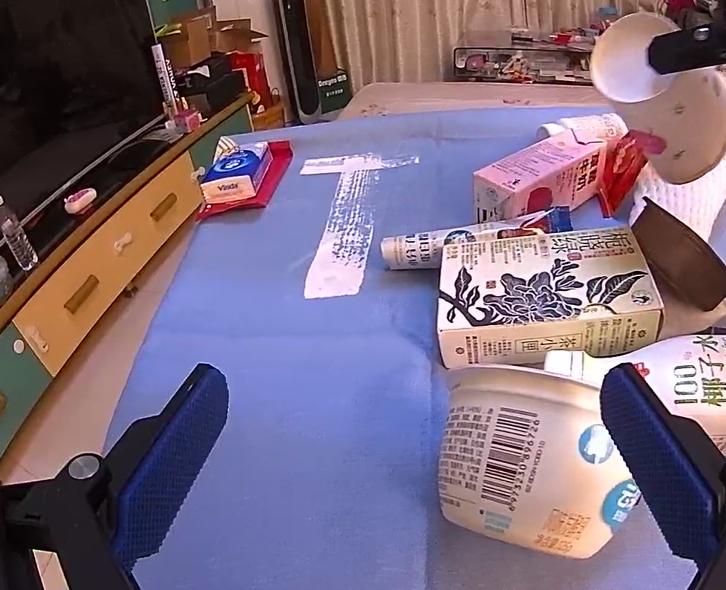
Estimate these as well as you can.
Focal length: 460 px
Q1. From where this photo was taken, how far away is point x=86, y=394?
A1. 1.202 m

Q2. Is point x=410, y=563 in front of point x=147, y=283, as seen from the camera? True or false?
A2. True

Q3. Is it the case that point x=421, y=493 is closer to the camera than point x=265, y=291? True or false?
A3. True

Q4. Does point x=196, y=528 lie farther from the camera than point x=315, y=77? True or false?
A4. False

Q5. For the log: distance between point x=315, y=77 and point x=196, y=528?
A5. 2.552 m

